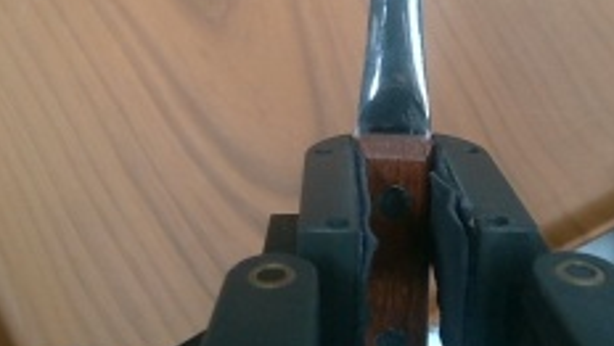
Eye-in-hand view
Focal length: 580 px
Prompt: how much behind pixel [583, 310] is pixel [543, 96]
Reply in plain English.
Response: Roughly 0.127 meters farther from the camera.

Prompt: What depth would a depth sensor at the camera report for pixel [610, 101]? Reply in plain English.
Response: 0.187 meters.

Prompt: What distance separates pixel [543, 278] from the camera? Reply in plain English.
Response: Depth: 0.069 meters.

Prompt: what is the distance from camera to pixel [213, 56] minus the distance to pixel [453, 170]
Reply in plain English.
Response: The gap is 0.110 meters.

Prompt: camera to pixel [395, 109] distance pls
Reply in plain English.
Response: Around 0.098 meters.

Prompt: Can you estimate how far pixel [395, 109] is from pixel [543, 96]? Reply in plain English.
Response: About 0.113 meters apart.

